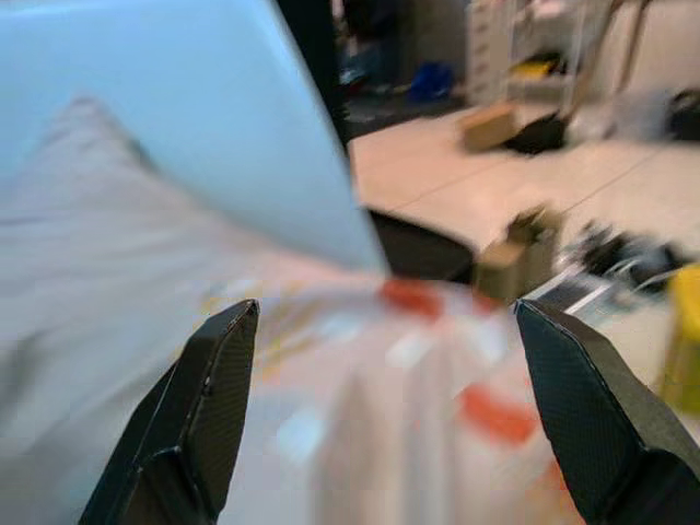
Prompt: depth from camera for the surface at 516,244
Response: 92.5 centimeters

Prompt: Compute the depth of the surface at 563,451 in camera coordinates.
Response: 9.1 centimeters

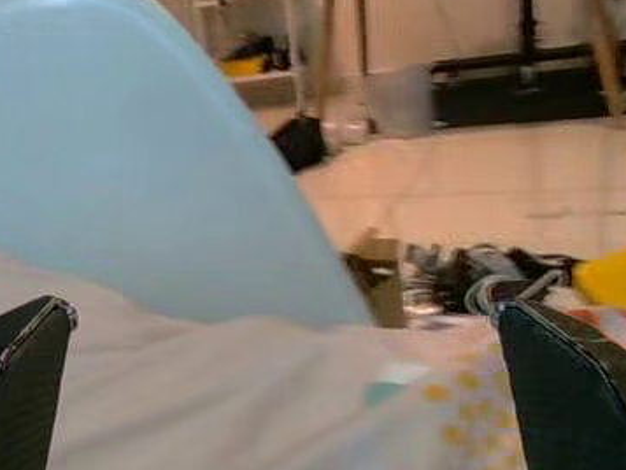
Prompt: depth from camera for the surface at 281,220
Response: 38.5 centimeters

Prompt: Compute the depth of the surface at 235,163 in camera coordinates.
Response: 38.4 centimeters

